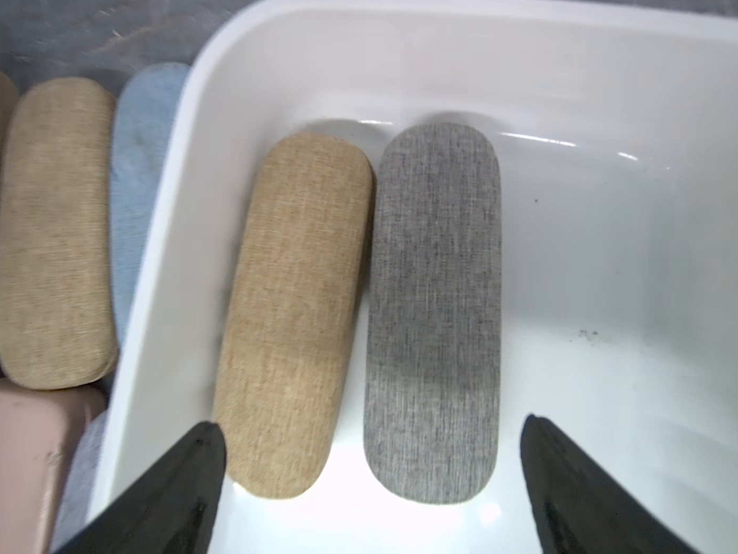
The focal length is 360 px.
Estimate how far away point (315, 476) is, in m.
0.16
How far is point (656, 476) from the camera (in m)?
0.17
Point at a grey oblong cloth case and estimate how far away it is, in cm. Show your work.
Pixel: (437, 226)
Edges: (369, 310), (500, 315)
Apparent size = sqrt((500 - 369)^2 + (315 - 310)^2) = 131 px
True size ≈ 5.7 cm
Depth = focal length * true size / apparent size = 360 * 5.7 / 131 = 15.7 cm
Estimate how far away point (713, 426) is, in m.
0.15
